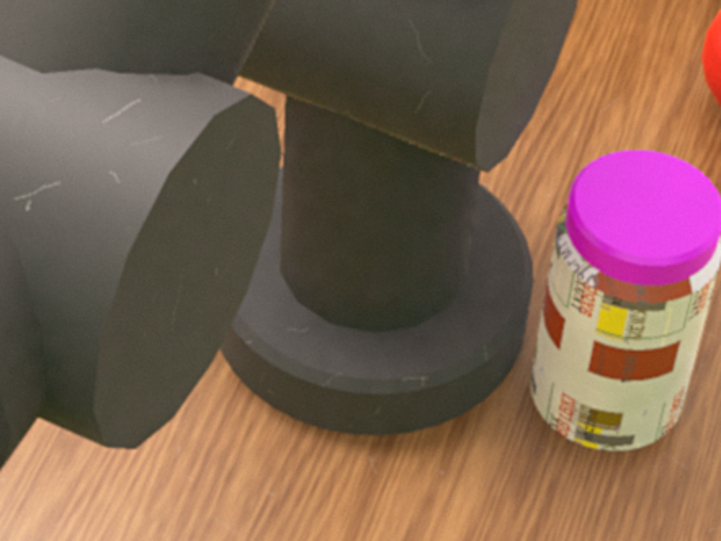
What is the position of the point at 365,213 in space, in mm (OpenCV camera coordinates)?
(2, -21, 810)

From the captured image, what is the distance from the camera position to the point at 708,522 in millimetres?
853

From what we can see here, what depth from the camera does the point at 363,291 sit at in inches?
33.21

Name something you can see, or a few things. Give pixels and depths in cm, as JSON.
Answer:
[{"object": "jar", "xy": [626, 299], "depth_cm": 79.6}]

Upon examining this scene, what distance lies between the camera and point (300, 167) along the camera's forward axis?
32.03 inches

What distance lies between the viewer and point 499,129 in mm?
763

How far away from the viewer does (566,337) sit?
83.0cm

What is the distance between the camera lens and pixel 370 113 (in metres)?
0.755

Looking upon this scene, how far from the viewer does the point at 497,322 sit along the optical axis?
2.845ft

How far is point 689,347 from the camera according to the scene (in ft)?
2.727
